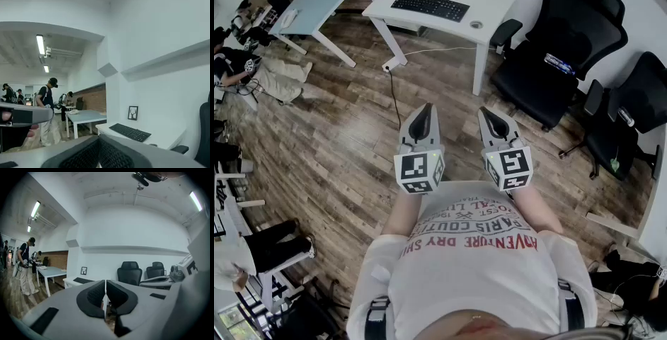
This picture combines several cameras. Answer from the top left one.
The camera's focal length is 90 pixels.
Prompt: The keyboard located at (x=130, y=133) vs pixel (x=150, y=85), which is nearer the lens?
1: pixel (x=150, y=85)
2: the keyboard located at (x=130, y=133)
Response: 2

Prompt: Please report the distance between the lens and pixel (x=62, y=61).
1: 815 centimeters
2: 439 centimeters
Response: 2

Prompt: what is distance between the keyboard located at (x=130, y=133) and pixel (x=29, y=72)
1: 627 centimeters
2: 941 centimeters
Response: 1

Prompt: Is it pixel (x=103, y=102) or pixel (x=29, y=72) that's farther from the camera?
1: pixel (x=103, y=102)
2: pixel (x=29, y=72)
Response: 2

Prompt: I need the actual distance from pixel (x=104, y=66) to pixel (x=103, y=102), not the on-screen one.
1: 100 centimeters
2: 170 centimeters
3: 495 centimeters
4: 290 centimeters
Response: 1

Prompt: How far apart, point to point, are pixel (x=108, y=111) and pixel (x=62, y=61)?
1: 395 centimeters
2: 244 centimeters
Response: 1

